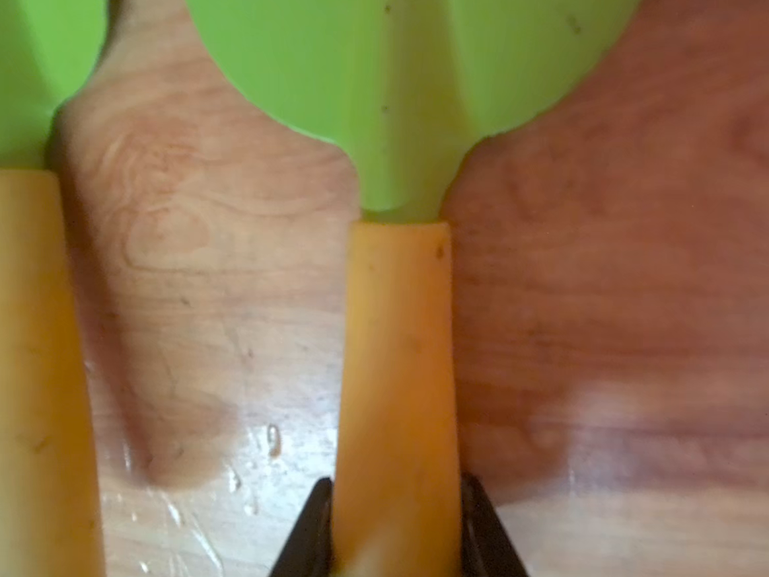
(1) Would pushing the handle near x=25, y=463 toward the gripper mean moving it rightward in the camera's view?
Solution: Yes
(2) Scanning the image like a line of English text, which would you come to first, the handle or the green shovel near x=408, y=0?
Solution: The handle
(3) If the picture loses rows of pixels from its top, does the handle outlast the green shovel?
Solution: Yes
